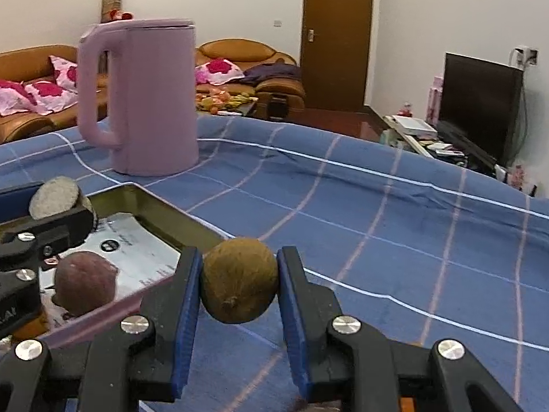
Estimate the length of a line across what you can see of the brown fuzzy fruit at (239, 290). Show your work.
True size ~ 2.8 cm
Endpoints: (239, 237), (239, 323)
Size in pixels = 323 - 237 = 86 px
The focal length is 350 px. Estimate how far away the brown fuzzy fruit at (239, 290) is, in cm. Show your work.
Distance from the camera = focal length * true size / size in pixels = 350 * 2.8 / 86 = 11.4 cm
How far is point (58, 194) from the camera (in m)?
0.175
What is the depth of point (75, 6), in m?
3.516
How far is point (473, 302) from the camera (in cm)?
24.4
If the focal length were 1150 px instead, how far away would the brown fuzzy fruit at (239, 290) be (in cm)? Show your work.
Distance from the camera = focal length * true size / size in pixels = 1150 * 2.8 / 86 = 37.4 cm
